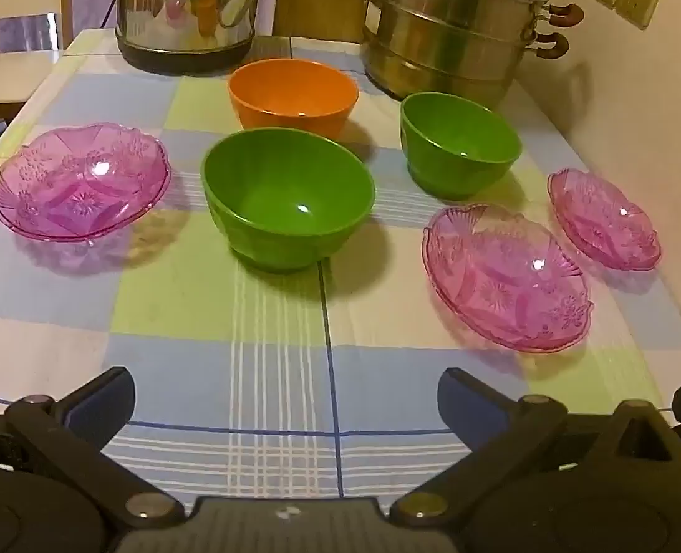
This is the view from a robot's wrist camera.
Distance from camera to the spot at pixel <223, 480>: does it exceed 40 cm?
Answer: no
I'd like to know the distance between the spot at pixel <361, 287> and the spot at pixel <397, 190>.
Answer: approximately 15.6 cm
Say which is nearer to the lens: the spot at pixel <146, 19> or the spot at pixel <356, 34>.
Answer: the spot at pixel <146, 19>
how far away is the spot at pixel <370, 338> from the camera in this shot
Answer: approximately 38.3 cm
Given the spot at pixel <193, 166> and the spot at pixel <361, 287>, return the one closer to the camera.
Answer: the spot at pixel <361, 287>
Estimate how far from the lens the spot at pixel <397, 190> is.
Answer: approximately 52.2 cm
